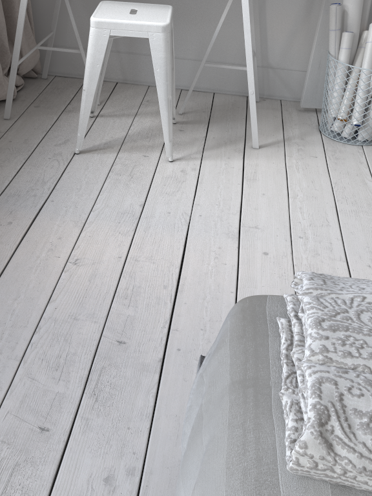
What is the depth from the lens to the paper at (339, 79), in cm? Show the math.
Opposite edges: (348, 31), (330, 126)
True span parallel to the image plane ≈ 42.9 cm
Apparent span = sqrt((348 - 330)^2 + (126 - 31)^2) = 97 px
Focal length ≈ 570 px
Distance = focal length * true span / apparent span = 570 * 42.9 / 97 = 252.1 cm
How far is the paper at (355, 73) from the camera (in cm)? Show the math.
Opposite edges: (367, 31), (341, 121)
True span parallel to the image plane ≈ 41.8 cm
Apparent span = sqrt((367 - 341)^2 + (121 - 31)^2) = 94 px
Distance = focal length * true span / apparent span = 570 * 41.8 / 94 = 253.5 cm
